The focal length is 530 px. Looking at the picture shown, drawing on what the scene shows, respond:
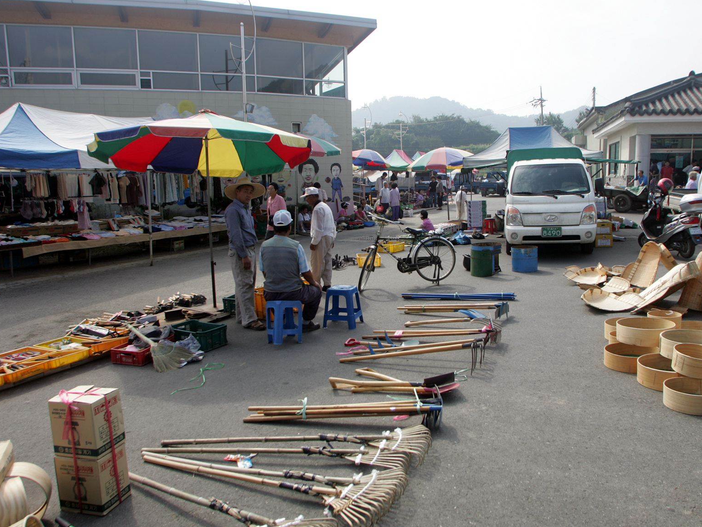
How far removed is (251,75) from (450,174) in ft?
94.3

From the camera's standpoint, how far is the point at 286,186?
2120cm

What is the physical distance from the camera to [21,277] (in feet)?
36.1

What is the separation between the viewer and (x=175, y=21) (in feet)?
64.0

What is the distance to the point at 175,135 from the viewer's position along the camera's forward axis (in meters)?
6.75

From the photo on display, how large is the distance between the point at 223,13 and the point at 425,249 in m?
14.4

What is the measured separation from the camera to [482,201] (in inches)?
703

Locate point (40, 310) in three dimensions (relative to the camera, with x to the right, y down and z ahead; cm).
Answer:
(-465, 71, 832)

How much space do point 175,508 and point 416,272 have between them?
26.2ft

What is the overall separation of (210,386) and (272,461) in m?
1.68

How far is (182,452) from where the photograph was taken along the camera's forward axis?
12.1ft

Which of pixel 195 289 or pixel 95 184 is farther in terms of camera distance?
pixel 95 184

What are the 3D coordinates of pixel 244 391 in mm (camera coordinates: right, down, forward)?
(-955, 1160, 4875)

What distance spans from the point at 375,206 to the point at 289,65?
7.11 m

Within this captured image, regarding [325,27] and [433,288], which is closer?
[433,288]

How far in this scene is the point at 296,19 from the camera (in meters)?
20.0

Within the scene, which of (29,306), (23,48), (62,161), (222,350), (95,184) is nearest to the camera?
(222,350)

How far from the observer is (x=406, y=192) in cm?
3472

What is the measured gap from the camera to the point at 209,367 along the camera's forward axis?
18.3 feet

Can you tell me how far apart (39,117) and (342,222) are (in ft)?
33.9

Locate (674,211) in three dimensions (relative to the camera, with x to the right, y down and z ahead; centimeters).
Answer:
(922, -148, 1463)

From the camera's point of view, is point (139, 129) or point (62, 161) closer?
point (139, 129)

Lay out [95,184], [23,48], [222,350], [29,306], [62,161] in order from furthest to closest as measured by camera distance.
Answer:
[23,48], [95,184], [62,161], [29,306], [222,350]
